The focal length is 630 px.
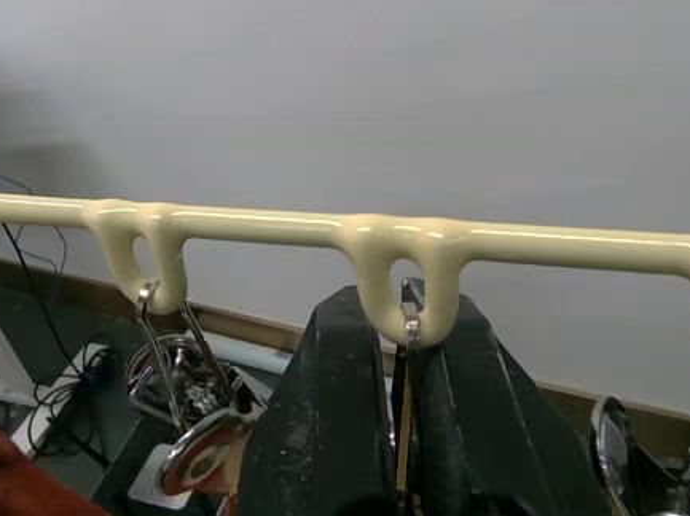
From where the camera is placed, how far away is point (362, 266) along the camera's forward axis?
0.258ft

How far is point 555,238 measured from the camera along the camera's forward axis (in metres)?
0.071

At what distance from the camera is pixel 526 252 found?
72mm

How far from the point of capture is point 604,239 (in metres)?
0.071

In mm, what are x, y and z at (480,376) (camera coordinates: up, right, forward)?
(-14, 16, 72)

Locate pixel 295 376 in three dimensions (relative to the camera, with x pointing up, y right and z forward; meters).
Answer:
(-0.014, -0.006, 0.073)

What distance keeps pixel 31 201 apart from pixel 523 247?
0.252 feet

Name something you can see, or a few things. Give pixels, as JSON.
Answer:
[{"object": "clip", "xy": [407, 406]}]

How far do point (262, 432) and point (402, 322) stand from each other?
23 millimetres

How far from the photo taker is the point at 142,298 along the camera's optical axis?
0.096 m

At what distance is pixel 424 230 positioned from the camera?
0.247 feet

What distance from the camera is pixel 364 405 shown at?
0.068 metres

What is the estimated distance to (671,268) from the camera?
7.2cm

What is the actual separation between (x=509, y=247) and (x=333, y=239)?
0.022 metres

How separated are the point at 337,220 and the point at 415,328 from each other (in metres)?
0.017
